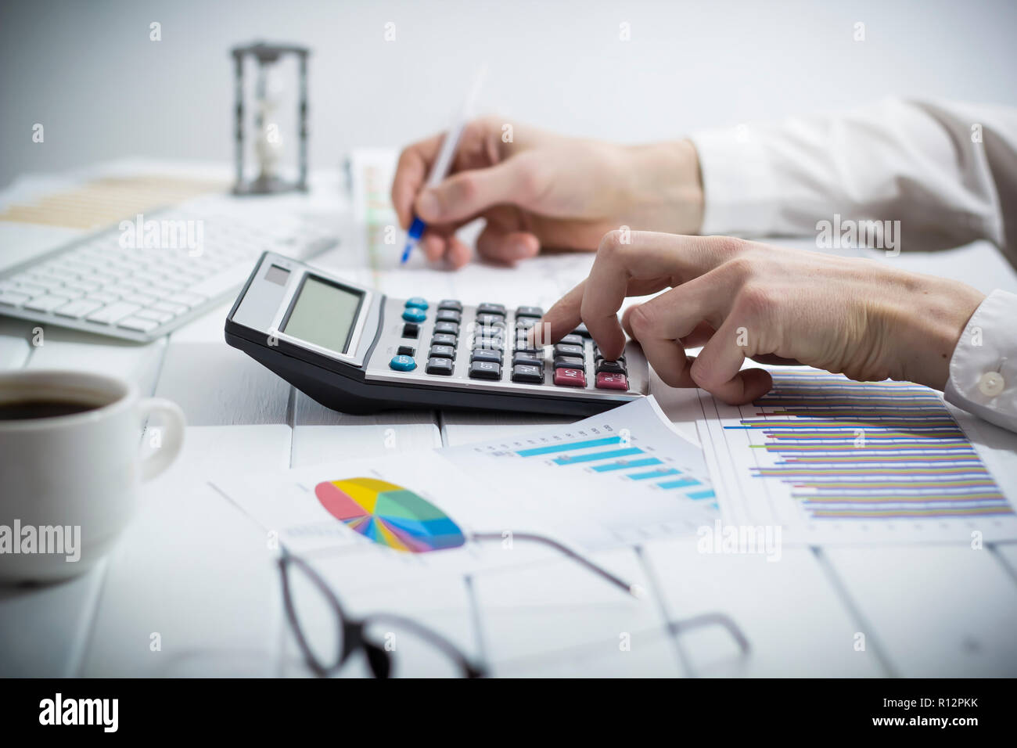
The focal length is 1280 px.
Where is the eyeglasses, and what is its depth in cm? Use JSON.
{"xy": [404, 632], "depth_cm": 38.9}
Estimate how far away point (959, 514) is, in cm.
44.9
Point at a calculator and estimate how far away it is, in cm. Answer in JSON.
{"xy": [418, 350], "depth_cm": 52.7}
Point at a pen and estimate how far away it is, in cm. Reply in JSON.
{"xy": [443, 159], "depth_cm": 75.2}
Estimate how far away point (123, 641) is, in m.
0.386
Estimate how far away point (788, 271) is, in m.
0.519
